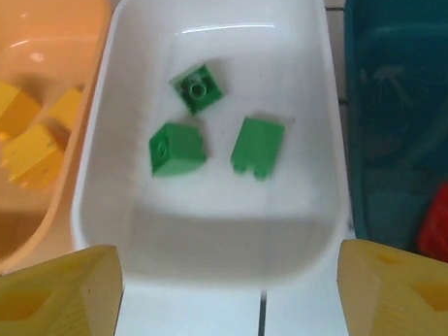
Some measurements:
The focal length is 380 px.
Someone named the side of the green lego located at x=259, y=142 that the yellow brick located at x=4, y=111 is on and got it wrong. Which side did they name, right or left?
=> right
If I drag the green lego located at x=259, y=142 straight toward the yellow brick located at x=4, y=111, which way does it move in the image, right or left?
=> left
